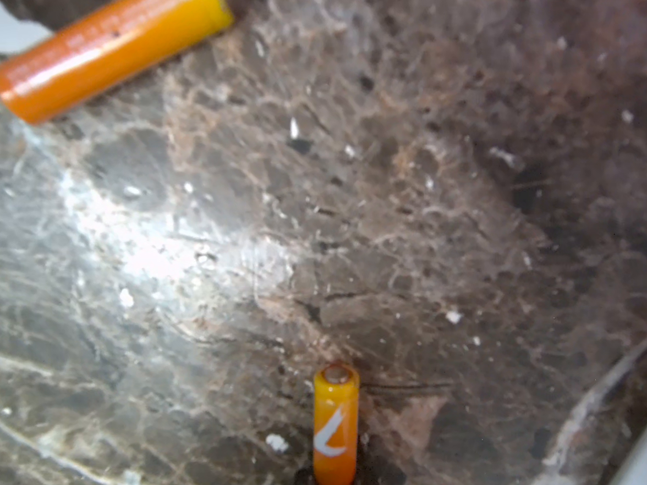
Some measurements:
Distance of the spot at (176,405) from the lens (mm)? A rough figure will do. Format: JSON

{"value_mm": 89}

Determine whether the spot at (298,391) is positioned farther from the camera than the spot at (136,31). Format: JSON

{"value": true}

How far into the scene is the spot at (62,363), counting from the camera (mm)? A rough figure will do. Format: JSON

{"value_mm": 87}

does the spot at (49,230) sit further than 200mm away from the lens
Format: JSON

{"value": false}

